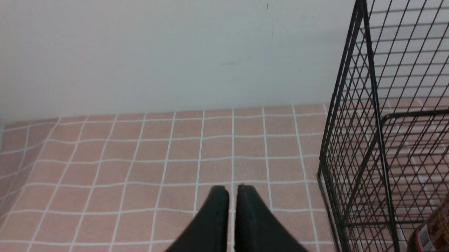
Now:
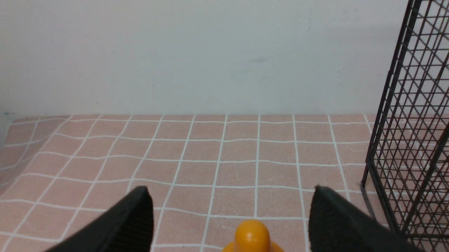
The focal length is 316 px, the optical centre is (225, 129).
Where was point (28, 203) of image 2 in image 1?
[39, 212]
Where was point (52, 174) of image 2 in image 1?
[53, 182]
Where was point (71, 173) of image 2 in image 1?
[70, 180]
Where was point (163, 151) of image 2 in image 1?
[150, 152]
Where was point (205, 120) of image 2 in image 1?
[185, 117]
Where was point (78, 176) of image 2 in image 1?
[77, 182]
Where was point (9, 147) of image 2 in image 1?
[8, 157]
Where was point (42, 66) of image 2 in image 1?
[26, 79]
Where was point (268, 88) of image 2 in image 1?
[239, 89]
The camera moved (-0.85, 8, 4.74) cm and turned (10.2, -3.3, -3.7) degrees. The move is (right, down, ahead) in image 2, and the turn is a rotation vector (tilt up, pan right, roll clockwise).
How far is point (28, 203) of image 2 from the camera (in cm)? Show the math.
Same point in image 1: (39, 212)
Lens distortion: small
Without the rotation = (39, 212) rotated by (-10.2, 3.3, 3.7) degrees = (45, 259)
Parallax in y = 259 - 203 = 56 px
Pixels from centre = 259 - 129 = 130 px
Depth = (focal length * move down - pixels from centre * move ahead) / parallax = (316 * 8 - 130 * 4.74) / 56 = (2528 - 616.2) / 56 = 1911.8 / 56 = 34.1 cm
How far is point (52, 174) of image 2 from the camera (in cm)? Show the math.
Same point in image 1: (53, 182)
Lens distortion: small
Without the rotation = (53, 182) rotated by (-10.2, 3.3, 3.7) degrees = (64, 229)
Parallax in y = 229 - 174 = 55 px
Pixels from centre = 229 - 129 = 100 px
Depth = (focal length * move down - pixels from centre * move ahead) / parallax = (316 * 8 - 100 * 4.74) / 55 = (2528 - 474) / 55 = 2054 / 55 = 37.3 cm
